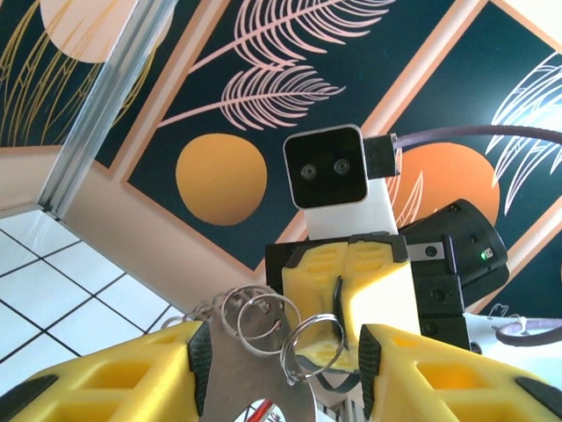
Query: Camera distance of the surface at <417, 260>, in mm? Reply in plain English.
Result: The range from the camera to the surface at <417, 260> is 189 mm.
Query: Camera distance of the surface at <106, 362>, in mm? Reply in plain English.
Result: The range from the camera to the surface at <106, 362> is 70 mm.
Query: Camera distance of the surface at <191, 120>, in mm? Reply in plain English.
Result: The range from the camera to the surface at <191, 120> is 645 mm.
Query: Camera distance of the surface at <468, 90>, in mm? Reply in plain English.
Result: The range from the camera to the surface at <468, 90> is 573 mm.
